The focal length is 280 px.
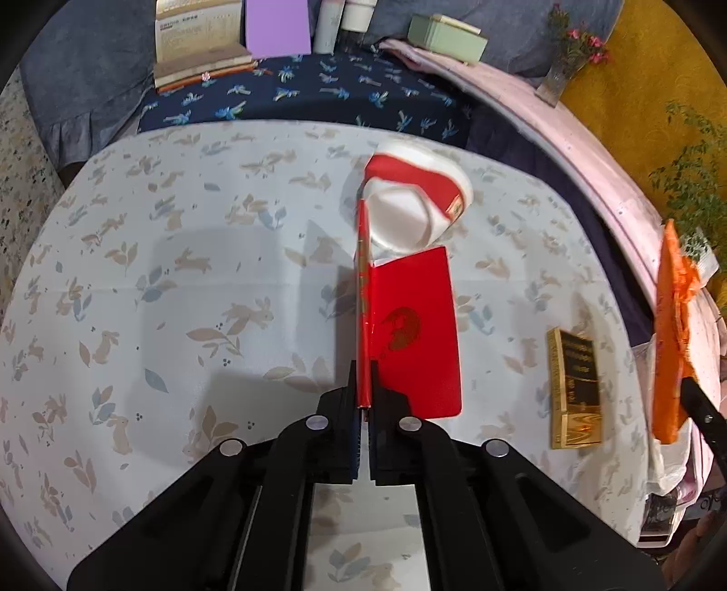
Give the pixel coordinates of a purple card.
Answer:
(277,27)

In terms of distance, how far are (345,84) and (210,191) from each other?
1.300ft

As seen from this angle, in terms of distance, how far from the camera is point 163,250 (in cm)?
15.6

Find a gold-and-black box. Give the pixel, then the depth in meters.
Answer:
[577, 387], 0.154 meters

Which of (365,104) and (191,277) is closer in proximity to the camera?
(191,277)

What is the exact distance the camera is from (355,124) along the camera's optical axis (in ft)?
1.472

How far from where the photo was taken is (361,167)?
0.763ft

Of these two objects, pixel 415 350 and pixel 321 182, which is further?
pixel 321 182

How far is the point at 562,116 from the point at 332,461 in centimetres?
112.3

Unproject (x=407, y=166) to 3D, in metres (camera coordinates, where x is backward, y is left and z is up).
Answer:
(-0.191, -0.032, 0.096)

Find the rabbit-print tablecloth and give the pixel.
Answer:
(181, 282)

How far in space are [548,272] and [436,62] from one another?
1.967ft

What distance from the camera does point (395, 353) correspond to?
0.123m

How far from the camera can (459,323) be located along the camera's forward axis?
174 mm

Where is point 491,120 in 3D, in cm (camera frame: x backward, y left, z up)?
(-54.1, -31.4, 43.3)

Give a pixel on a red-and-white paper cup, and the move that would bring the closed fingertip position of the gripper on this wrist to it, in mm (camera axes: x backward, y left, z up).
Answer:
(409, 209), offset (-32, -27, 86)

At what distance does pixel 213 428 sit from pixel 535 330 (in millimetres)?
221

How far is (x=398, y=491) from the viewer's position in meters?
0.117

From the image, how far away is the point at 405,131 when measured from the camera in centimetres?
52.3

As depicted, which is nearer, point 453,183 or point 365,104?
point 453,183

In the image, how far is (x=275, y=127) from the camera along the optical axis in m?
0.247

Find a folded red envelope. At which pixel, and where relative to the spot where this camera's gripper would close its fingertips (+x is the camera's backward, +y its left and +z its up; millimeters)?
[413, 328], offset (6, -22, 20)
